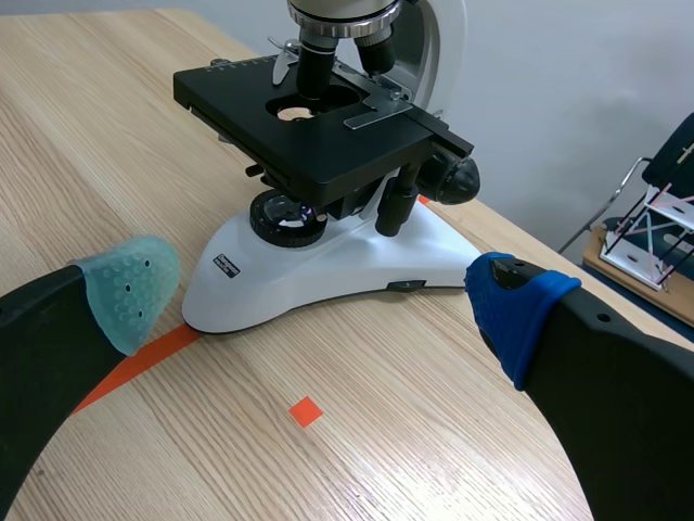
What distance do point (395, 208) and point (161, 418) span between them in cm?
23.4

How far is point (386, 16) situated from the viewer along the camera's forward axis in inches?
9.60

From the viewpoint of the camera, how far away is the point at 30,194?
0.42 m

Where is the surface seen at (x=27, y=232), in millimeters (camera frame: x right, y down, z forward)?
(-300, -23, 384)

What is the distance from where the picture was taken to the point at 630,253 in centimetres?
110.7

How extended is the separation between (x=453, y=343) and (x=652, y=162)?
1.03 m

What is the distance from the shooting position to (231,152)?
1.779 feet

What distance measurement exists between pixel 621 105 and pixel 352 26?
126.4cm

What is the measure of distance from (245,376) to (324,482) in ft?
0.33

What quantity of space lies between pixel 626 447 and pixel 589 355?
0.02 meters

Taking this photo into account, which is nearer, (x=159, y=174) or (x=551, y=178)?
(x=159, y=174)

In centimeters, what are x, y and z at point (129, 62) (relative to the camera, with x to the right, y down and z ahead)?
(-34.5, -30.1, 64.4)

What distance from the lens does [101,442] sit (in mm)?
282

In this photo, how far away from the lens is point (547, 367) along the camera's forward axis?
0.09 meters

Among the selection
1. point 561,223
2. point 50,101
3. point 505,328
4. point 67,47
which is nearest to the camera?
point 505,328

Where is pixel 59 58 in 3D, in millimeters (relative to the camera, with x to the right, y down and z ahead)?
(-427, -290, 606)

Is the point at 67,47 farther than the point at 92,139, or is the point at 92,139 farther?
the point at 67,47

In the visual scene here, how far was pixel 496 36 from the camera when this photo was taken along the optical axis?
1.07 m

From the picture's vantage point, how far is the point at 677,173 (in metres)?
1.02

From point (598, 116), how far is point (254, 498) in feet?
4.43

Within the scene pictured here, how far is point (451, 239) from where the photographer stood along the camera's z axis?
0.44 meters

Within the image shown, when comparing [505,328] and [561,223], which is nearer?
[505,328]

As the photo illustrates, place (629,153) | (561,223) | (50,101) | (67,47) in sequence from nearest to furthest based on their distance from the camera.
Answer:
(50,101)
(67,47)
(629,153)
(561,223)
